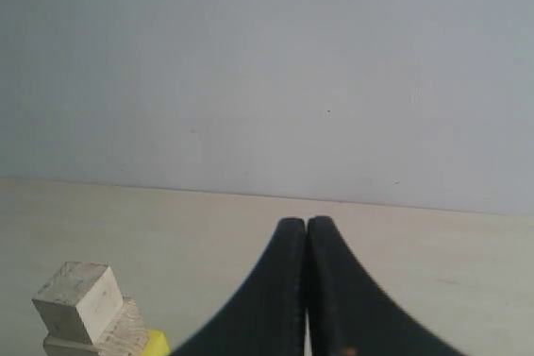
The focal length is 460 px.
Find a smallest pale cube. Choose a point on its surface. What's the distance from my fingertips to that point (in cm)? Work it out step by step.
Where the fingertips would meet: at (306, 251), depth ~ 12.0 cm
Smallest pale cube: at (76, 305), depth ~ 32.6 cm
Forward = object depth - fingertip depth = 32.6 - 12.0 = 20.6 cm
Right of the fingertips ~ -15.7 cm
Down from the fingertips ~ 9.4 cm
Distance = sqrt(forward**2 + right**2 + down**2) = sqrt(20.6**2 + (-15.7)**2 + 9.4**2) = 27.6 cm
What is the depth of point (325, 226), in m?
0.110
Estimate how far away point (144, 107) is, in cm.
76.5
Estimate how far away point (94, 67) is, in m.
0.755
